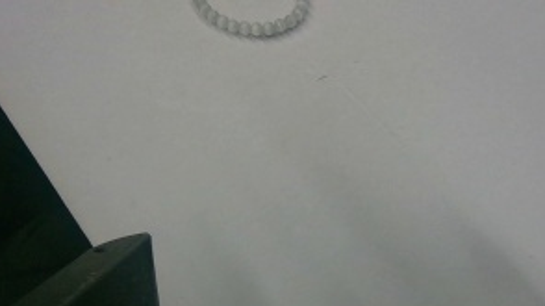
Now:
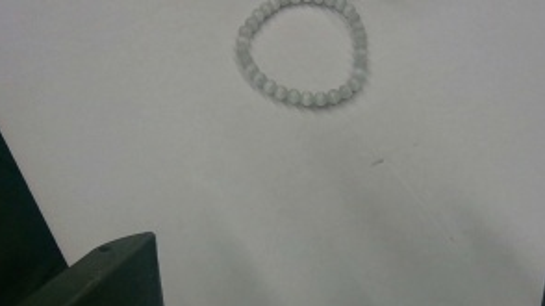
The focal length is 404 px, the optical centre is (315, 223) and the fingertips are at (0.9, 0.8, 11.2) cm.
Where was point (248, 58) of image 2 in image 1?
[202, 0]
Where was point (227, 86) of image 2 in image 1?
[184, 24]
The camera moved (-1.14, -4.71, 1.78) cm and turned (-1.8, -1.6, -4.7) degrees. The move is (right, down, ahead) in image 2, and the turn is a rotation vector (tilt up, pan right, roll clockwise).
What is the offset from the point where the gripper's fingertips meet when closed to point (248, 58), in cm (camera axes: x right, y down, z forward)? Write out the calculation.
In image 1: (202, 0)
Lens distortion: small
Corrected for the turn = (202, 0) rotated by (1.8, 1.6, 4.7) degrees = (231, -23)
Parallax in y = -23 - 58 = -81 px
Pixels from centre = -23 - 223 = -246 px
Depth = (focal length * move down - pixels from centre * move ahead) / parallax = (404 * (-4.71) - (-246) * 1.78) / (-81) = (-1902.84 - (-437.88)) / (-81) = -1464.96 / (-81) = 18.1 cm
Right of the camera = (x - centre x) * depth / focal length = (248 - 315) * 18.1 / 404 = -3.0 cm
Down from the camera = (y - centre y) * depth / focal length = (58 - 223) * 18.1 / 404 = -7.4 cm
Offset = (right, down, depth) - fingertips = (-3.0, -7.4, 18.1) - (0.9, 0.8, 11.2) = (-3.9, -8.2, 6.9) cm
Is that point where the fingertips would close? no
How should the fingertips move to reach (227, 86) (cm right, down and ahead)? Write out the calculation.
In image 1: (184, 24)
Lens distortion: small
Corrected for the turn = (184, 24) rotated by (1.8, 1.6, 4.7) degrees = (212, 0)
Parallax in y = 0 - 86 = -86 px
Pixels from centre = 0 - 223 = -223 px
Depth = (focal length * move down - pixels from centre * move ahead) / parallax = (404 * (-4.71) - (-223) * 1.78) / (-86) = (-1902.84 - (-396.94)) / (-86) = -1505.9 / (-86) = 17.5 cm
Right of the camera = (x - centre x) * depth / focal length = (227 - 315) * 17.5 / 404 = -3.8 cm
Down from the camera = (y - centre y) * depth / focal length = (86 - 223) * 17.5 / 404 = -5.9 cm
Offset = (right, down, depth) - fingertips = (-3.8, -5.9, 17.5) - (0.9, 0.8, 11.2) = (-4.7, -6.7, 6.3) cm
Is that point where the fingertips would close? no
